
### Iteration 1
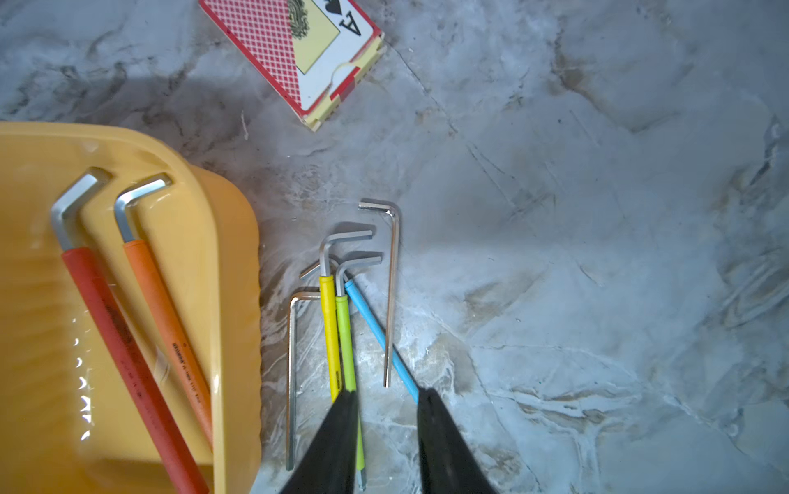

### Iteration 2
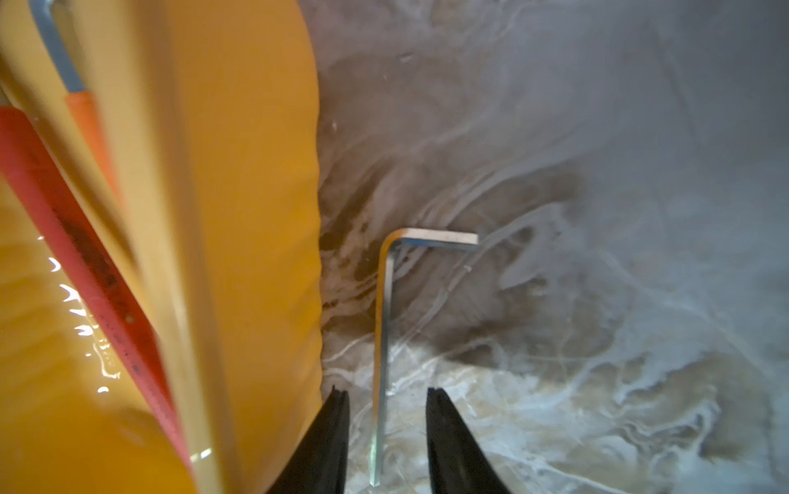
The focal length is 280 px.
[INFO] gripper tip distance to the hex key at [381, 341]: 2.3 cm
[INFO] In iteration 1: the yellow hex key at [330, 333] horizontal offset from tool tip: left 4.1 cm
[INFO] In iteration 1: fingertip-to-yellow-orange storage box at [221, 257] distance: 10.1 cm
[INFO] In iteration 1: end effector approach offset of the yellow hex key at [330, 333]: 7.8 cm
